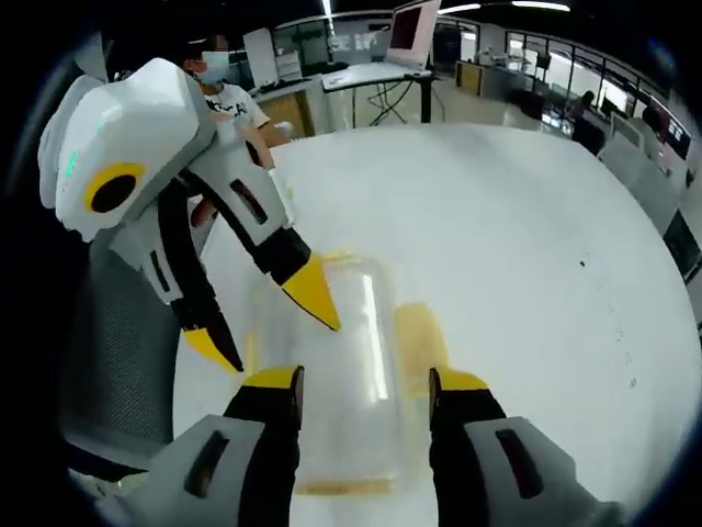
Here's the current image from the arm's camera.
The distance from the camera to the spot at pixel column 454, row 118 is 2315 mm.
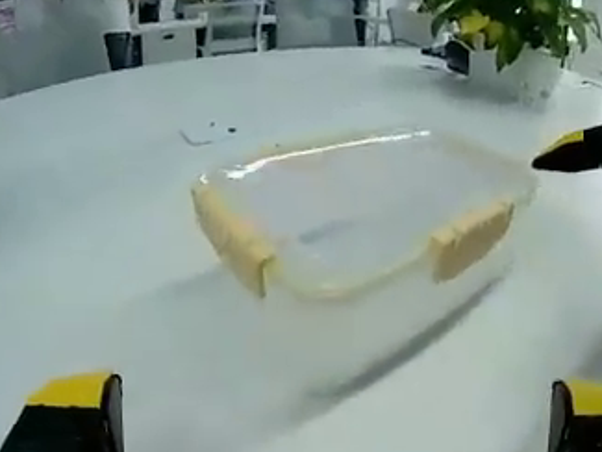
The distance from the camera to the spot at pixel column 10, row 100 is 662 mm.
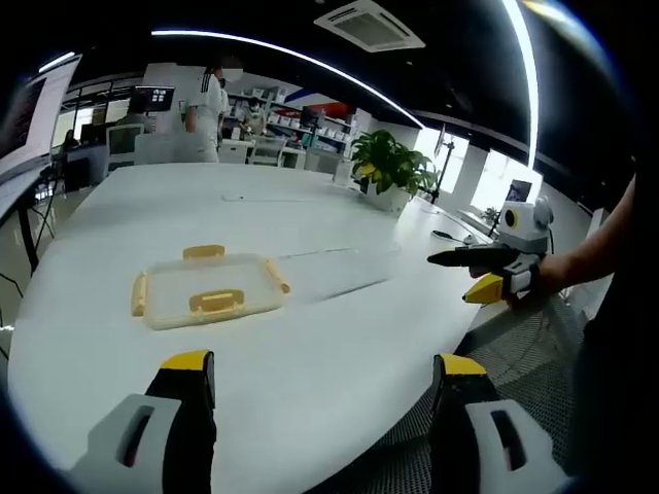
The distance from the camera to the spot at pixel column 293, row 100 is 4667 mm.
